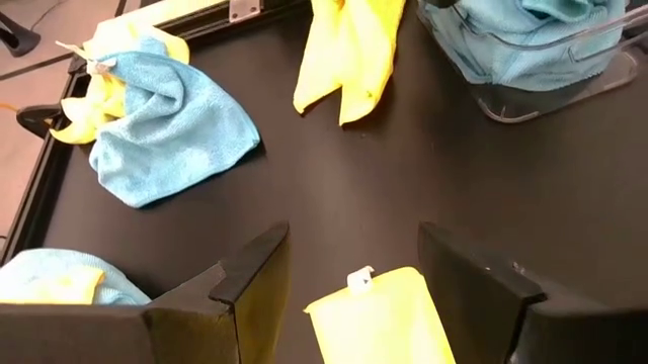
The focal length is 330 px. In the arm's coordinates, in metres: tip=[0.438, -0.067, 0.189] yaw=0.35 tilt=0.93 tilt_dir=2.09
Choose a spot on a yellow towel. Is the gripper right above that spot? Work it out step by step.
Yellow towel: at (383, 322)
Spot straight below the gripper: (393, 328)
Offset right in the picture ~ -0.008 m
Offset up in the picture ~ 0.005 m
Picture right, in the arm's axes = (cos(yaw), sin(yaw)) = (cos(0.35), sin(0.35)) = (0.939, 0.343)
Picture up, in the arm's axes = (-sin(yaw), cos(yaw)) = (-0.343, 0.939)
Move = offset right * picture right + offset up * picture up = -0.008 * (0.939, 0.343) + 0.005 * (-0.343, 0.939) = (-0.009, 0.002) m
Target = tip + move = (0.438, -0.067) + (-0.009, 0.002) = (0.429, -0.065) m
Distance to move = sqrt((-0.009)**2 + 0.002**2) = 0.009 m
Lined up (within 0.02 m)? 0.009 < 0.02, so yes
